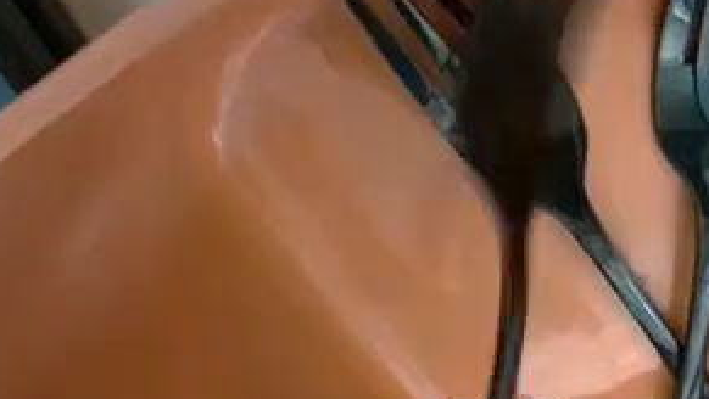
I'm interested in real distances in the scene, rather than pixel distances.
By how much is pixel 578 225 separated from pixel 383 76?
0.050 meters

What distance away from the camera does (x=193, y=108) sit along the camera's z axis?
0.465 ft

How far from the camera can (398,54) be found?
0.142 m

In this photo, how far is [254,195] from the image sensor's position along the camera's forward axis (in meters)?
0.152

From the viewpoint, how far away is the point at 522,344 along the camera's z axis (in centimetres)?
17.4

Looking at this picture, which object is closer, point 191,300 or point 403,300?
point 191,300

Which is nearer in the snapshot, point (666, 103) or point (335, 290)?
point (666, 103)

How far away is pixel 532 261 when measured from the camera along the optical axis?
0.163 meters

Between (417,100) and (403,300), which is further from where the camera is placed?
(403,300)

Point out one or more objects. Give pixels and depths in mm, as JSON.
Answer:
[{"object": "dark fork", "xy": [495, 166], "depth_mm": 152}]

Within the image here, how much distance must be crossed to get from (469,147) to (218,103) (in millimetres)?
46

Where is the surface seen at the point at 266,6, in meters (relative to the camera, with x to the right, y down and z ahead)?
(-0.014, -0.032, 0.137)

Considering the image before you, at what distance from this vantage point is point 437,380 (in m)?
0.177

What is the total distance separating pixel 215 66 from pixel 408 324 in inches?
2.66

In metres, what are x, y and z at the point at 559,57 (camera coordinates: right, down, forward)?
(0.036, -0.025, 0.140)

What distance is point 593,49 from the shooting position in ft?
0.457

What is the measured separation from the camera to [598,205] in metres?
0.156

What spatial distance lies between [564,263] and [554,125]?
0.033 m
